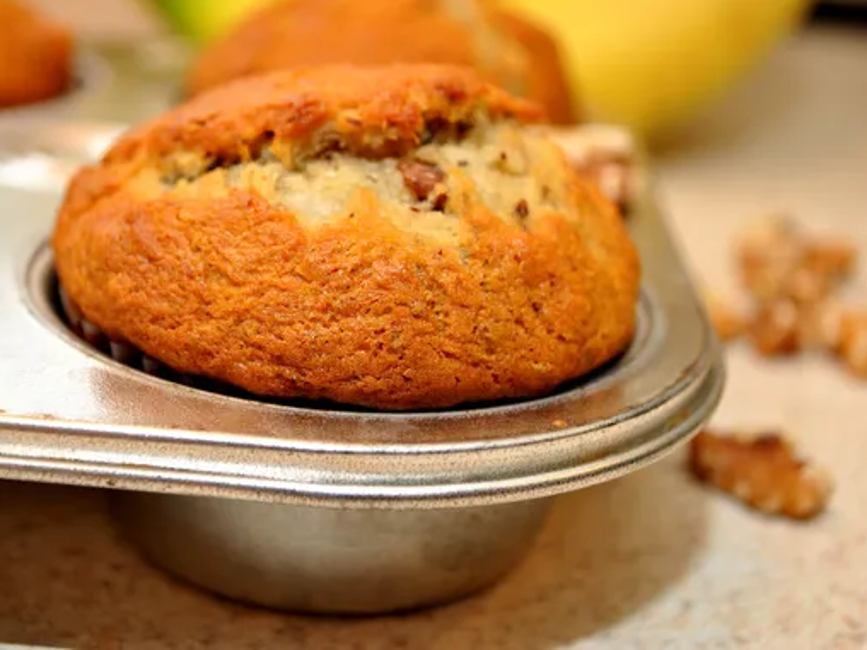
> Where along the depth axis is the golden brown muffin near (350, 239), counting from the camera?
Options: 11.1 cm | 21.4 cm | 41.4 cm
21.4 cm
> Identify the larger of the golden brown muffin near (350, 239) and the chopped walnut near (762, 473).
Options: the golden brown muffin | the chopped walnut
the golden brown muffin
